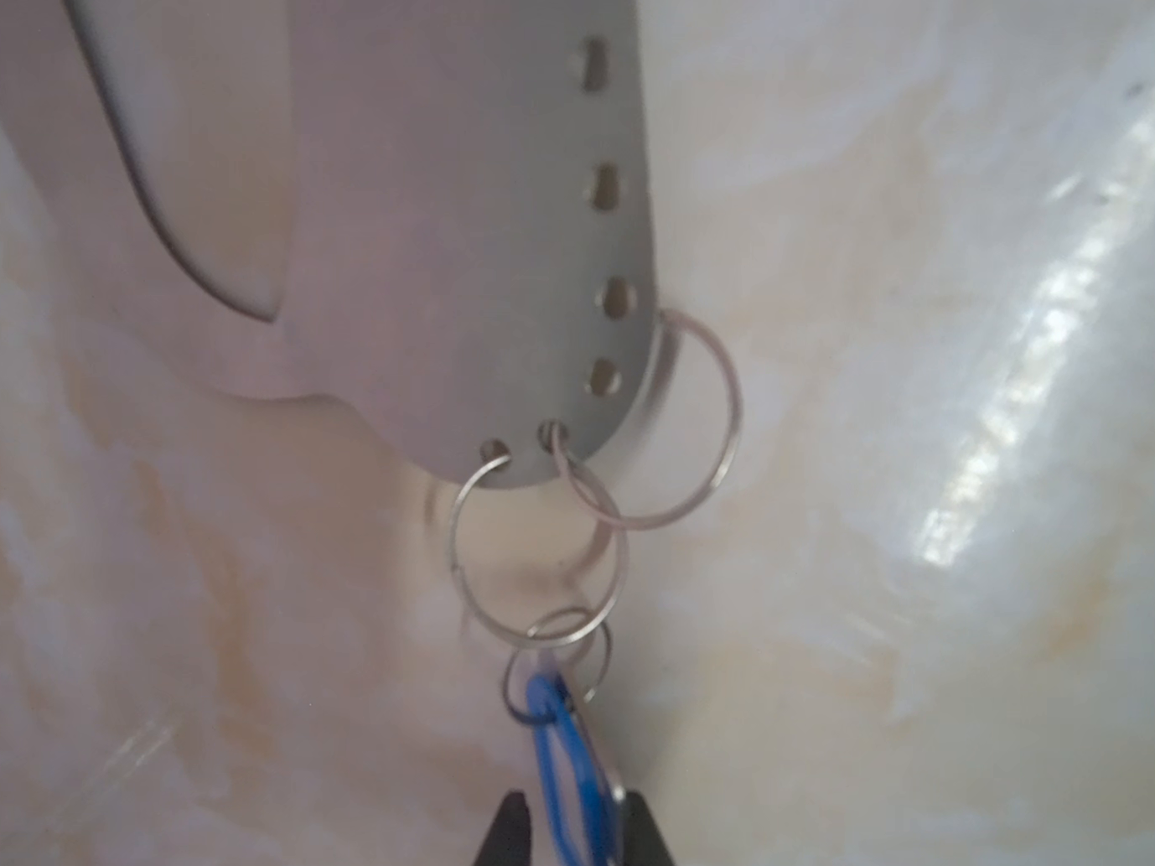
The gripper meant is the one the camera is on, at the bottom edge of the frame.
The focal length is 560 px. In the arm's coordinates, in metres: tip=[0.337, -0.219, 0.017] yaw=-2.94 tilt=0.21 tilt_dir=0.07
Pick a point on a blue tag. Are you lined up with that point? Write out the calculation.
Blue tag: at (567, 776)
Where the gripper would land: (571, 792)
Offset right in the image: about -0.001 m
Offset up in the image: about 0.002 m
Image right, in the arm's axes = (cos(yaw), sin(yaw)) = (cos(-2.94), sin(-2.94)) = (-0.980, -0.200)
Image up, in the arm's axes = (-sin(yaw), cos(yaw)) = (0.200, -0.980)
Move = offset right * image right + offset up * image up = -0.001 * (-0.980, -0.200) + 0.002 * (0.200, -0.980) = (0.001, -0.002) m
Target = tip + move = (0.337, -0.219) + (0.001, -0.002) = (0.338, -0.221) m
Distance to move = sqrt(0.001^2 + (-0.002)^2) = 0.002 m
Lined up (within 0.02 m)? 0.002 < 0.02, so yes
